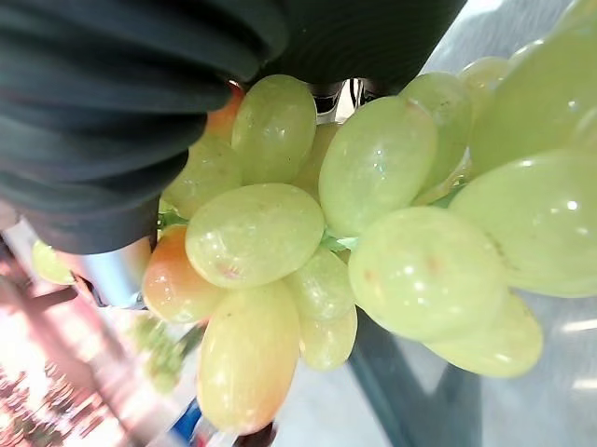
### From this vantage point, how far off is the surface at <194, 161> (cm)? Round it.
8 cm

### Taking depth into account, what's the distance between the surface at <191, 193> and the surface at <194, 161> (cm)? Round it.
1 cm

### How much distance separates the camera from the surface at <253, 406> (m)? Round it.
0.07 m

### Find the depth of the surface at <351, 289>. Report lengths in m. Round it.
0.08 m

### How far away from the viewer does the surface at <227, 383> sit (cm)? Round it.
7 cm

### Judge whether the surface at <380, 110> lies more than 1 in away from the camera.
Yes

